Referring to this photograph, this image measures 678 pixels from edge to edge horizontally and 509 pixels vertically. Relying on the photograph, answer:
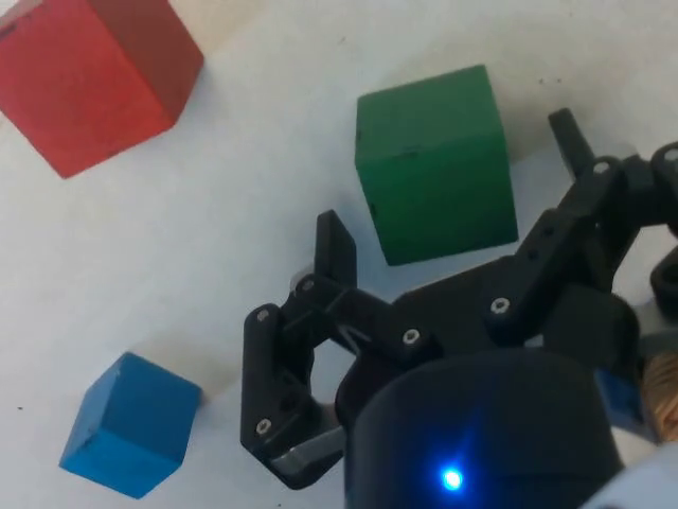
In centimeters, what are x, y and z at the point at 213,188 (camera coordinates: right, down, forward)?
(-5.7, -3.5, 28.6)

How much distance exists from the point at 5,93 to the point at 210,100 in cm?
7.8

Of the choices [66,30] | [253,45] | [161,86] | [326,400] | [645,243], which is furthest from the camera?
[326,400]

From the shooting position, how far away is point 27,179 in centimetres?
28.7

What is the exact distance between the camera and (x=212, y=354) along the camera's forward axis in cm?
35.8

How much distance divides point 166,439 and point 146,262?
97 mm

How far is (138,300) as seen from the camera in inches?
13.09

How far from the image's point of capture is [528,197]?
284 millimetres

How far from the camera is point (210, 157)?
27.6 cm

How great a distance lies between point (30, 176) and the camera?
286mm

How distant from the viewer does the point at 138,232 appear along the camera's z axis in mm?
304

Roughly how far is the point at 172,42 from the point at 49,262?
0.478ft

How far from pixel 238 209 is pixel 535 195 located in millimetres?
132

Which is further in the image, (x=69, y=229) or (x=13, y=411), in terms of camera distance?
(x=13, y=411)

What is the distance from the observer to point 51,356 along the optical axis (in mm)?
363

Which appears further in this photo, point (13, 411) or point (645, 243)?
point (13, 411)

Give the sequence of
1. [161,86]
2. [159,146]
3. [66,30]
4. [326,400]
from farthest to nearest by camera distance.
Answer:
[326,400] > [159,146] > [161,86] > [66,30]

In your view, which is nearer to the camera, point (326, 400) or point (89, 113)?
point (89, 113)

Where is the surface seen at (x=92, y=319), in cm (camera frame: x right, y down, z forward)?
(-13.2, 2.8, 34.3)

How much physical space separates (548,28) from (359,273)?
0.449 feet

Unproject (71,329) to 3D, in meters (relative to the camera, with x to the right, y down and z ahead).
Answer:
(-0.145, 0.034, 0.349)

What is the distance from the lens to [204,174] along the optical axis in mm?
282

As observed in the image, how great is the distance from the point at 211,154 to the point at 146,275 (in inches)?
3.18
